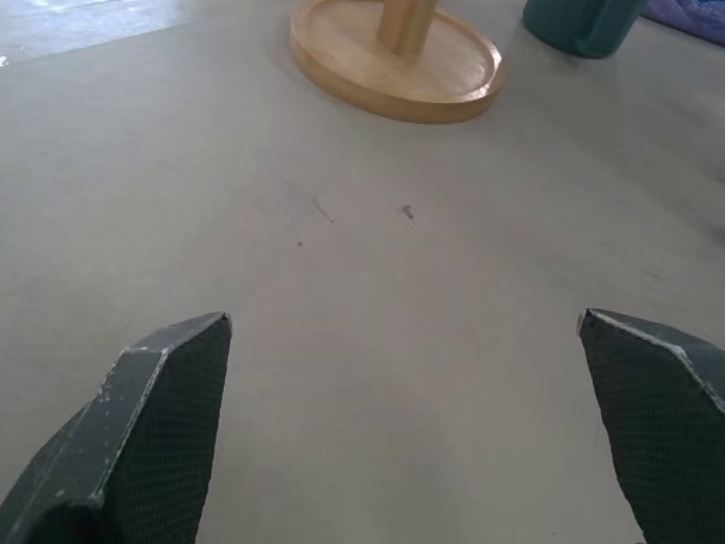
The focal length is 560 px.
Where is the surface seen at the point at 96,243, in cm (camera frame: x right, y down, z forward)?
(-8.8, -0.9, 18.2)

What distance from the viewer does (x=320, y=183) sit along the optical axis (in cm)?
23.0

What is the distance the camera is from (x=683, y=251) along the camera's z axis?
0.843 feet

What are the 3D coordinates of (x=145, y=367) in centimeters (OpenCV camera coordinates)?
(-2.8, 1.2, 7.1)

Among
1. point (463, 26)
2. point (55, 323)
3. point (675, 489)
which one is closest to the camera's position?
point (675, 489)

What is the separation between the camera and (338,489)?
138 millimetres

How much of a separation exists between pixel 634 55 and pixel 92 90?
0.376 meters

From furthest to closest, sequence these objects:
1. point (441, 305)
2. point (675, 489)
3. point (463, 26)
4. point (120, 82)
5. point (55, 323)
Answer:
point (463, 26) > point (120, 82) > point (441, 305) > point (55, 323) > point (675, 489)

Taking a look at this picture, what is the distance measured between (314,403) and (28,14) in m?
0.249

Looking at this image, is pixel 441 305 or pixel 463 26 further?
pixel 463 26

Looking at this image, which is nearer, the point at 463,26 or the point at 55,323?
the point at 55,323

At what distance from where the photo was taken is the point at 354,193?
9.05 inches

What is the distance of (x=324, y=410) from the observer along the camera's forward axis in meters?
0.154

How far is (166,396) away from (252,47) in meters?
0.267

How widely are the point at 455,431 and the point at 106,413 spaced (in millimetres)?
113

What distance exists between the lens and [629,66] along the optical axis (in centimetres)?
40.3

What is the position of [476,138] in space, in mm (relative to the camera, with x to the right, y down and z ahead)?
(58, -67, 286)

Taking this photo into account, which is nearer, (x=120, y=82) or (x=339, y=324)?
(x=339, y=324)

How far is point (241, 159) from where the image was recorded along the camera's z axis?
0.229m

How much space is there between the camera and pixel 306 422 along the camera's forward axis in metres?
0.149

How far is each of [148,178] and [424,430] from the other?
0.137 m

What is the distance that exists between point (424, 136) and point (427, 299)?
111 millimetres

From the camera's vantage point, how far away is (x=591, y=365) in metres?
0.100
